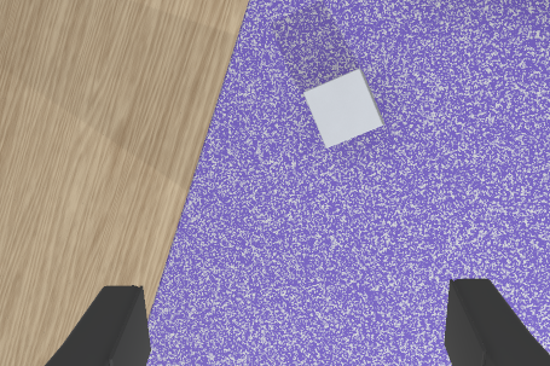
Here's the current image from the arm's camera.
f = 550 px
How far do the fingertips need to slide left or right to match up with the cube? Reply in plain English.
I'd say 3.5 centimeters right.
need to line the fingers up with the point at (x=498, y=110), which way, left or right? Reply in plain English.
Right, judging by the image.
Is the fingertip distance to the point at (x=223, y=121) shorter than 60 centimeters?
yes
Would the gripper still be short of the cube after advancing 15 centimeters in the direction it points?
yes
